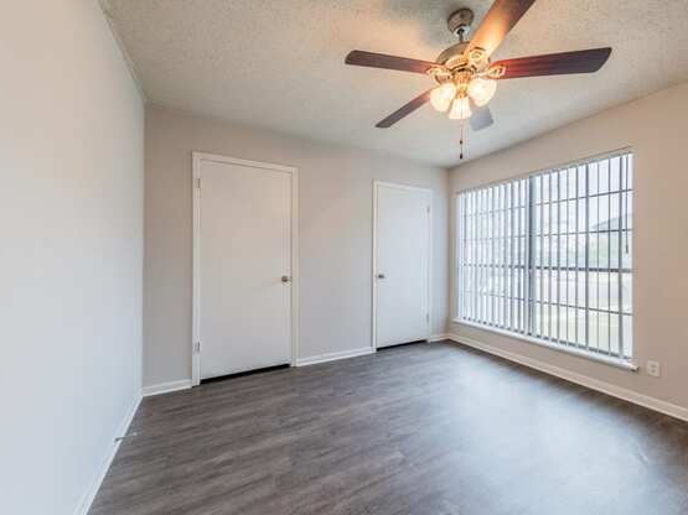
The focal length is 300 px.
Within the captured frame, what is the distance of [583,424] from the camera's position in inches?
77.7

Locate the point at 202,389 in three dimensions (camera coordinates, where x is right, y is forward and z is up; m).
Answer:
(-1.22, 2.66, -1.15)

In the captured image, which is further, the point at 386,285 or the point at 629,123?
the point at 386,285

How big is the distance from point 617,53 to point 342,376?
3124 mm

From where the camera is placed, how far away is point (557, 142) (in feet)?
9.22

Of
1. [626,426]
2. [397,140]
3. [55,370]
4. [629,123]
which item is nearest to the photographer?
[55,370]

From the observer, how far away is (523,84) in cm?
210

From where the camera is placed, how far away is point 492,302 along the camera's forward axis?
3.61 meters

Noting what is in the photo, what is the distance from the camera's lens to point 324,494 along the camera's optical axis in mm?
1459

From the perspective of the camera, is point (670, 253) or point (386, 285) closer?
point (670, 253)

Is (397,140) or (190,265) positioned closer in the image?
(190,265)

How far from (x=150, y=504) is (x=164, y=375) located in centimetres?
134

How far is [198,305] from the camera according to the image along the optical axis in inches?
108

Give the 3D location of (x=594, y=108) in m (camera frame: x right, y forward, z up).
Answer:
(2.11, 2.42, 1.26)

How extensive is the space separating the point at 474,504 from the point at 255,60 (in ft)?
9.05

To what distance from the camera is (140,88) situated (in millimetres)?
2340

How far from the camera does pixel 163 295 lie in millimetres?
2629

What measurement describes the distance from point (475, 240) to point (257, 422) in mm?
3222

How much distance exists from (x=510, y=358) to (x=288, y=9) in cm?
363

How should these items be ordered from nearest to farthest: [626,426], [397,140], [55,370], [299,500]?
[55,370] → [299,500] → [626,426] → [397,140]

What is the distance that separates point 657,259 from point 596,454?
5.08 feet

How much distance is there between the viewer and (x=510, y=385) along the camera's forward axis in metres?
2.59

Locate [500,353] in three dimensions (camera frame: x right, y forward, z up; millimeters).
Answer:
(1804, 3354, -1107)
